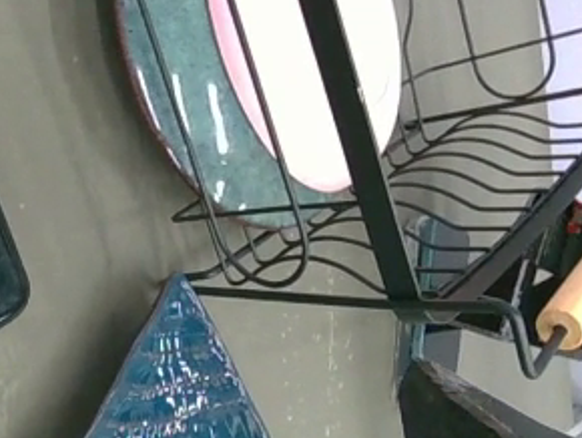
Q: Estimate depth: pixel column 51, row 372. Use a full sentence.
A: From the viewpoint of this photo, pixel column 51, row 372 is 350 millimeters away.
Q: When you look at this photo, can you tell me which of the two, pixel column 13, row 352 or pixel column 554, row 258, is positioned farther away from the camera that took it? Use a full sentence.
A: Of the pair pixel column 13, row 352 and pixel column 554, row 258, the one farther out is pixel column 554, row 258.
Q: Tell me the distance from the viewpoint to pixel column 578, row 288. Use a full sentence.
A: Pixel column 578, row 288 has a depth from the camera of 341 millimeters.
